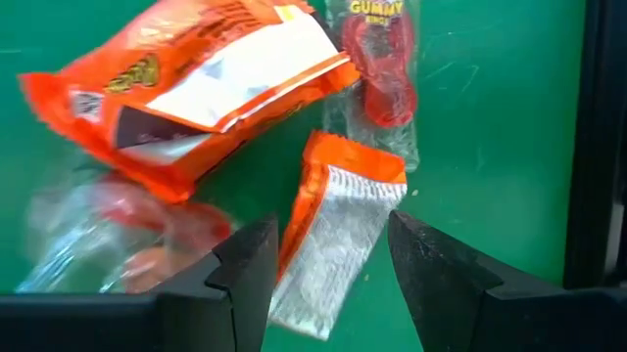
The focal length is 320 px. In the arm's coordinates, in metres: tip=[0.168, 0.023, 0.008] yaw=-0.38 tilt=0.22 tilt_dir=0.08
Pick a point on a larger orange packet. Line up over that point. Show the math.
Larger orange packet: pixel (191, 83)
Going straight down, the gripper lands at: (339, 224)
Offset right in the picture ~ -0.045 m
Offset up in the picture ~ 0.048 m
Picture right, in the arm's axes = (cos(yaw), sin(yaw)) = (cos(-0.38), sin(-0.38)) = (0.929, -0.371)
Picture up, in the arm's axes = (-sin(yaw), cos(yaw)) = (0.371, 0.929)
Move = offset right * picture right + offset up * picture up = -0.045 * (0.929, -0.371) + 0.048 * (0.371, 0.929) = (-0.024, 0.061) m
New position = tip + move = (0.168, 0.023) + (-0.024, 0.061) = (0.144, 0.084) m
Distance to move = sqrt((-0.024)**2 + 0.061**2) = 0.066 m
Lined up before the move (within 0.02 m)? 0.066 >= 0.02, so no
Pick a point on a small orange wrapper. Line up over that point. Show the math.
Small orange wrapper: pixel (337, 230)
Going straight down, the gripper lands at: (339, 224)
Offset right in the picture ~ -0.001 m
Offset up in the picture ~ -0.001 m
Picture right, in the arm's axes = (cos(yaw), sin(yaw)) = (cos(-0.38), sin(-0.38)) = (0.929, -0.371)
Picture up, in the arm's axes = (-sin(yaw), cos(yaw)) = (0.371, 0.929)
Move = offset right * picture right + offset up * picture up = -0.001 * (0.929, -0.371) + (-0.001) * (0.371, 0.929) = (-0.001, -0.001) m
New position = tip + move = (0.168, 0.023) + (-0.001, -0.001) = (0.167, 0.022) m
Distance to move = sqrt((-0.001)**2 + (-0.001)**2) = 0.001 m
Lined up before the move (within 0.02 m)? 0.001 < 0.02, so yes
